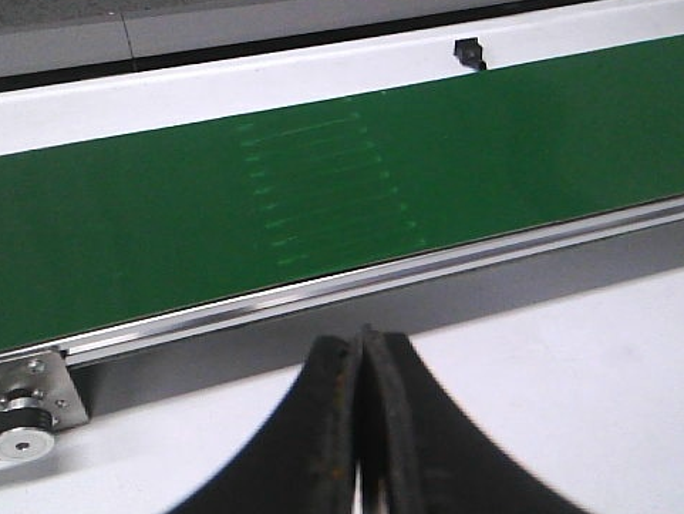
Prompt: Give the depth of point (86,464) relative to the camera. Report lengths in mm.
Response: Looking through the camera, point (86,464) is about 370 mm away.

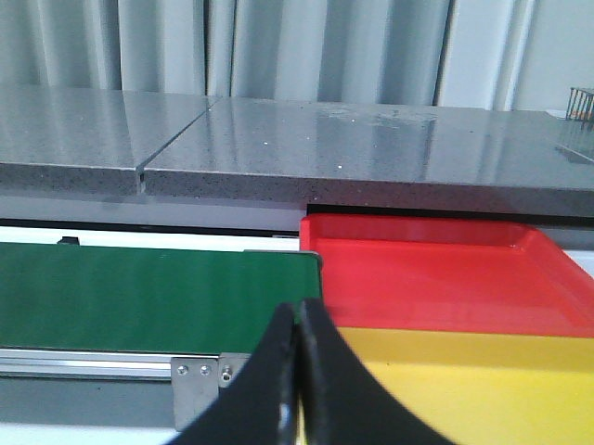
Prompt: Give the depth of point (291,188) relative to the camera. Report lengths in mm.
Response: Looking through the camera, point (291,188) is about 607 mm away.

